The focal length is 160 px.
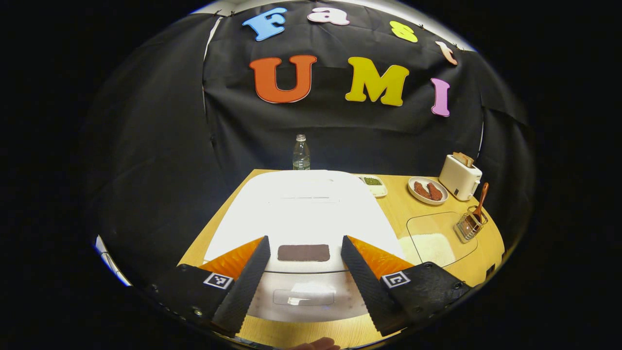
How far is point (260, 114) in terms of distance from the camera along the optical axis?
70.0 cm

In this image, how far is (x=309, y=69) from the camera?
0.57 m

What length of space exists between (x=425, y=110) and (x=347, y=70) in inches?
21.28

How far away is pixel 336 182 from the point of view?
0.28 meters

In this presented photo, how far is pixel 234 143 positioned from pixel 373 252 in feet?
2.83

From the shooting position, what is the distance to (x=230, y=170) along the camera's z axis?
33.81 inches

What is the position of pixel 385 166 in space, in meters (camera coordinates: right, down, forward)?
(0.472, -0.084, 0.884)

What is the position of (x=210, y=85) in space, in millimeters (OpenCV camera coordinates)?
(-531, -562, 555)

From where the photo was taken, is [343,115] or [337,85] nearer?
[337,85]

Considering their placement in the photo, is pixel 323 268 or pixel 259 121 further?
pixel 259 121

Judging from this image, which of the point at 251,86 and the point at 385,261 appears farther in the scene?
the point at 251,86

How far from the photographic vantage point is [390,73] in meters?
0.55

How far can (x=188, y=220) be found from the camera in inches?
25.40

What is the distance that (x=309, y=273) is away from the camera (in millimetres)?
123

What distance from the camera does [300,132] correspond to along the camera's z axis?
76.9 centimetres

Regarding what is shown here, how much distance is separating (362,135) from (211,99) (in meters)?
0.86

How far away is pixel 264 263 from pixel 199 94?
90.0 centimetres

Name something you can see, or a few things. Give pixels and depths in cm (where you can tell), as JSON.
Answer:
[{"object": "toaster", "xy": [458, 177]}, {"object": "wire chopstick holder", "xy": [469, 228]}, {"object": "white rice cooker", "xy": [301, 208], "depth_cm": 22.1}, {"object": "wooden spoon", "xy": [482, 197]}]
